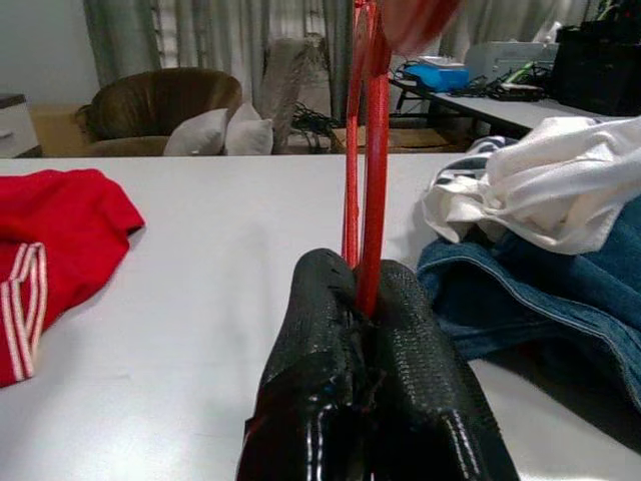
> What's the camera depth reading for point (x=459, y=265)? No need to be exact. Tell me briefly.
The distance between the lens and point (x=459, y=265) is 27 cm.
> Where along the depth axis is point (x=573, y=150), counting from the camera? No need to be exact. Use a full sentence.
From the look of it, point (x=573, y=150) is 23 cm from the camera.
> Guess how far point (x=593, y=281) is from the lens. No need to be exact. Tell me briefly.
The depth at point (x=593, y=281) is 24 cm.
> How far does the camera sit from point (x=285, y=72)? No need to be exact. Tell me briefly.
The depth at point (x=285, y=72) is 129 cm.
> How long would a straight line from point (x=69, y=349) to point (x=573, y=150) be? No need to be exact. Use a full sentence.
In the real scene, point (x=69, y=349) and point (x=573, y=150) are separated by 34 cm, point to point.
